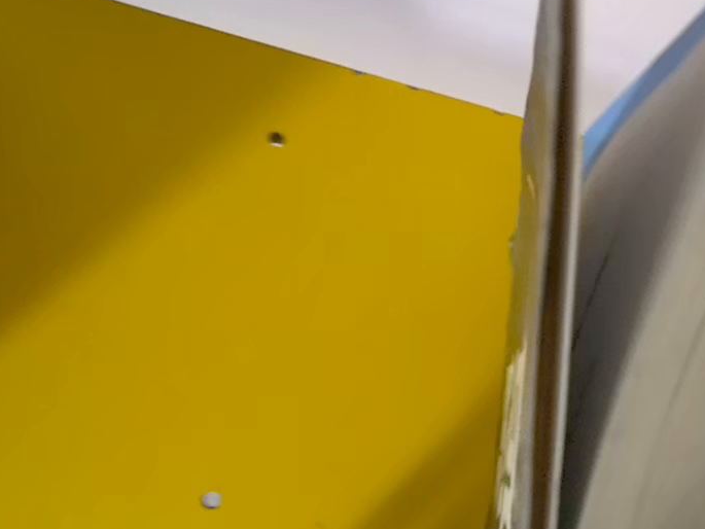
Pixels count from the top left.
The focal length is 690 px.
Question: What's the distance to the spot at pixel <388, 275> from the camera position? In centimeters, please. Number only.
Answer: 29.0

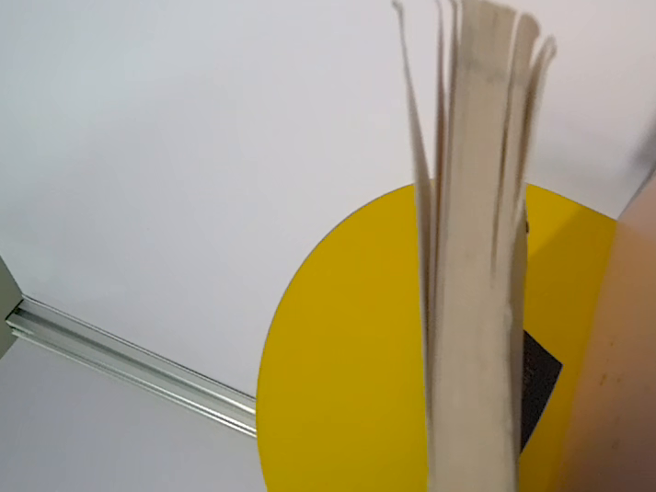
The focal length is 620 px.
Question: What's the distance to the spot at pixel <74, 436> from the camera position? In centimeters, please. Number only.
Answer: 77.1

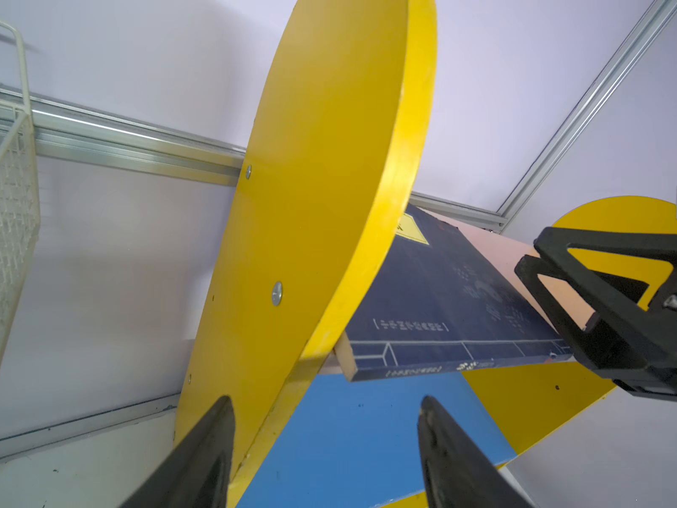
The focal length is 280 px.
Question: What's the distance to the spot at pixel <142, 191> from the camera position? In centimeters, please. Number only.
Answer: 26.1

